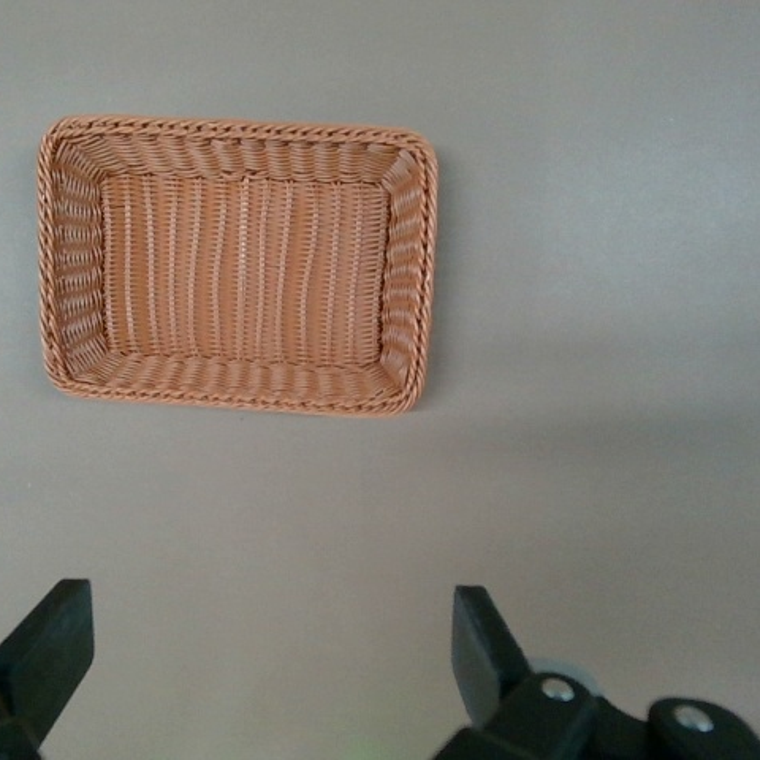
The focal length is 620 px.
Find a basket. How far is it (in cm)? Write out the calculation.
Pixel: (231, 262)
Edge pixels: (40, 257), (431, 273)
Apparent size = sqrt((431 - 40)^2 + (273 - 257)^2) = 391 px
Actual size ≈ 34.4 cm
Depth = focal length * actual size / apparent size = 620 * 34.4 / 391 = 54.5 cm
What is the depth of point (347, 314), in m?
0.590
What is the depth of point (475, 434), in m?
0.600
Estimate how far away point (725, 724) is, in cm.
9.5
